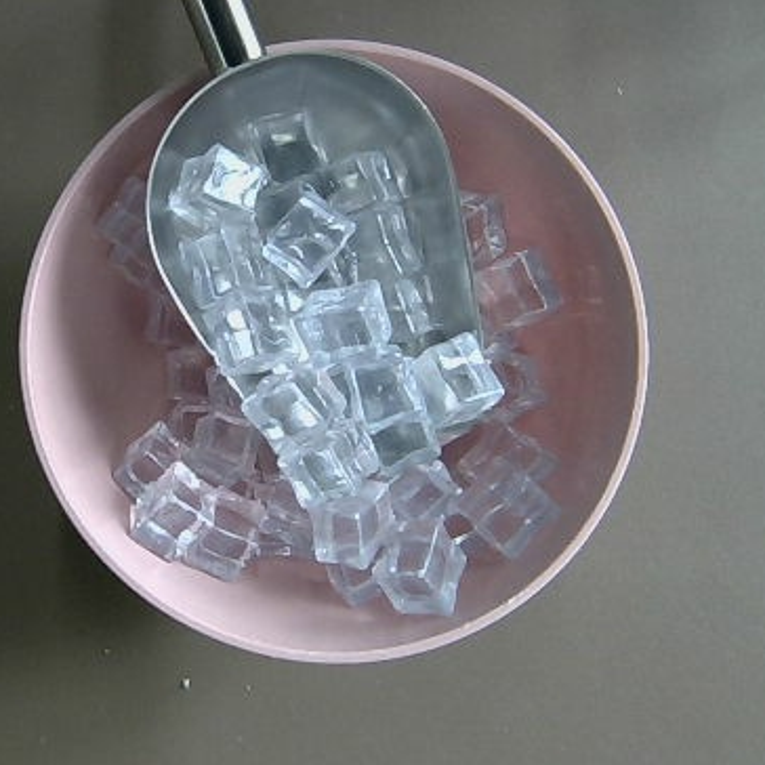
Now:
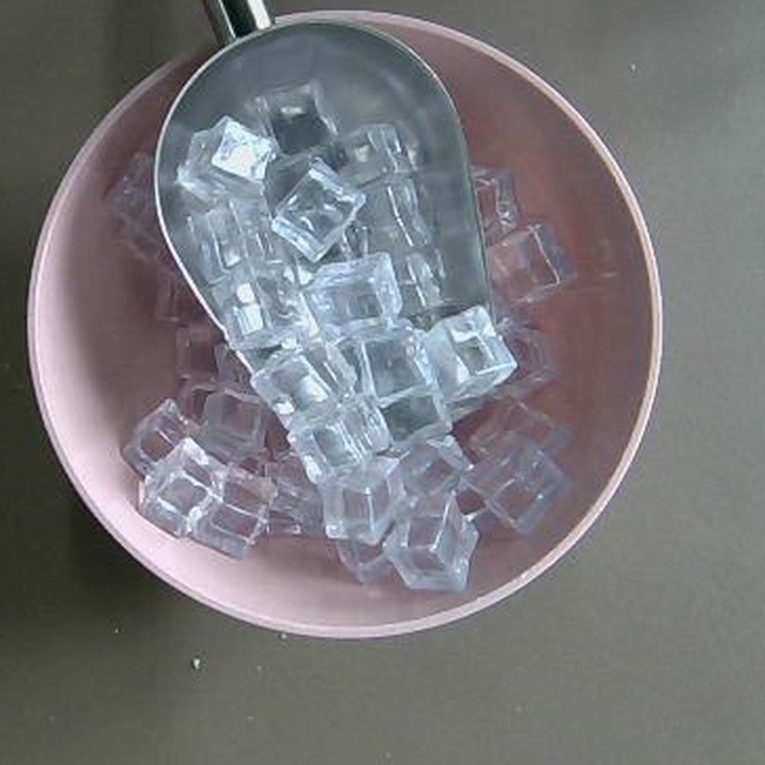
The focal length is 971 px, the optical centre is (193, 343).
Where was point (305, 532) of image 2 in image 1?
[295, 554]
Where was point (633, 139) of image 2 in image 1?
[620, 163]
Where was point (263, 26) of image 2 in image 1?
[254, 55]
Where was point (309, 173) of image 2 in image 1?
[300, 201]
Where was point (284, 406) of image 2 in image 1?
[274, 431]
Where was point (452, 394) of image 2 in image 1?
[441, 420]
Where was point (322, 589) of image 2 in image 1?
[312, 612]
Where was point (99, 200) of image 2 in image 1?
[91, 224]
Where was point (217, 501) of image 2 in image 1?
[207, 525]
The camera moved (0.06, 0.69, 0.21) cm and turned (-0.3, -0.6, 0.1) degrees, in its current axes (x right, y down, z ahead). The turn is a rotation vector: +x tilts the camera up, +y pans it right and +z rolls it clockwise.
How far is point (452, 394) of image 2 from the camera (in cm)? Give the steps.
Match in image 1: (441, 420)
Lens distortion: small
Without the rotation = (441, 420) rotated by (0.3, 0.6, -0.1) degrees = (452, 415)
Disparity in y = 415 - 394 = 21 px
Pixels from centre = 415 - 343 = 72 px
Depth = (focal length · move down - pixels from centre · move ahead) / disparity = (971 · 0.69 - 72 · 0.21) / 21 = (669.99 - 15.12) / 21 = 654.87 / 21 = 31.2 cm
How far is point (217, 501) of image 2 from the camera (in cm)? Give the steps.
Match in image 1: (207, 525)
Lens distortion: small
Without the rotation = (207, 525) rotated by (0.3, 0.6, -0.1) degrees = (217, 520)
Disparity in y = 520 - 501 = 19 px
Pixels from centre = 520 - 343 = 177 px
Depth = (focal length · move down - pixels from centre · move ahead) / disparity = (971 · 0.69 - 177 · 0.21) / 19 = (669.99 - 37.17) / 19 = 632.82 / 19 = 33.3 cm
